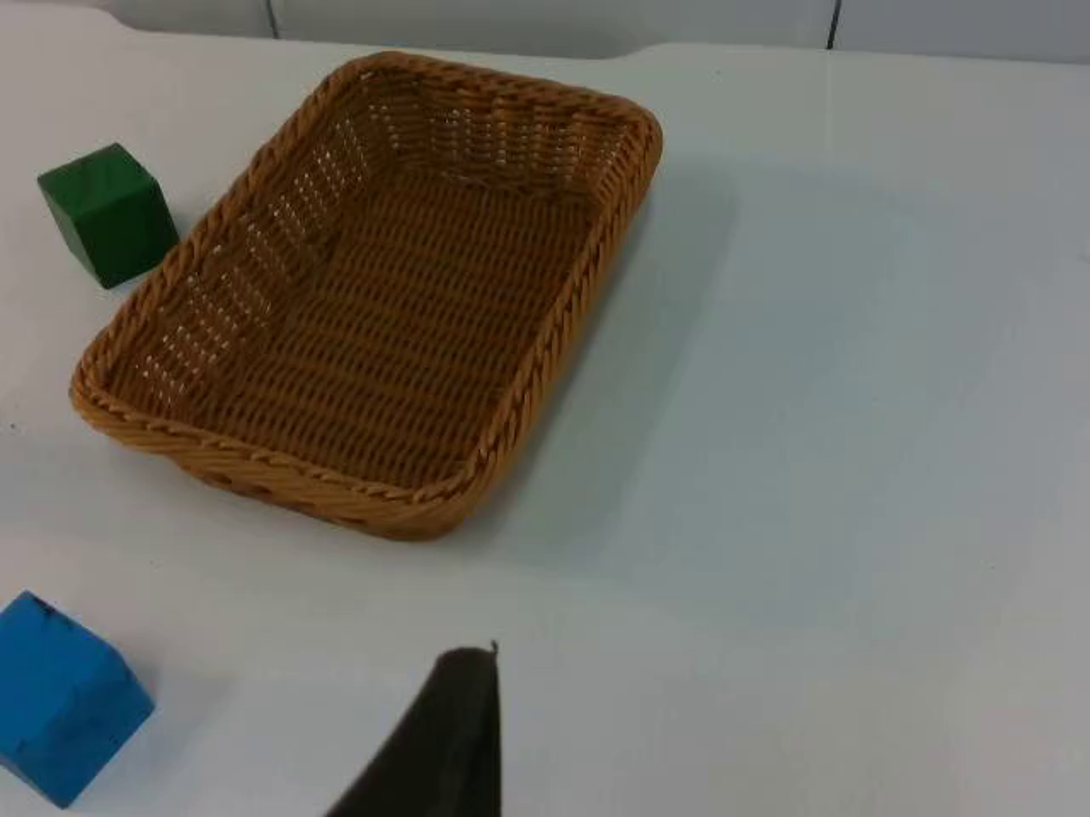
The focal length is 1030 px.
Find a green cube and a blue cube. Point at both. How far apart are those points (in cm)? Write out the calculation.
Green cube: at (108, 205), depth ≈ 54.3 cm
Blue cube: at (74, 702), depth ≈ 37.0 cm
Offset across the image ≈ 22.3 cm
Depth offset = 54.3 − 37.0 = 17.3 cm
Distance = √(offset across the image² + depth offset²) = √(22.3² + 17.3²) = 28.2 cm
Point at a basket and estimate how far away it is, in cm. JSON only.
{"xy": [346, 349], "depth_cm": 52.6}
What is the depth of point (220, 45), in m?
0.73
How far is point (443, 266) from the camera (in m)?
0.56
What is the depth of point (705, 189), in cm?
62.1
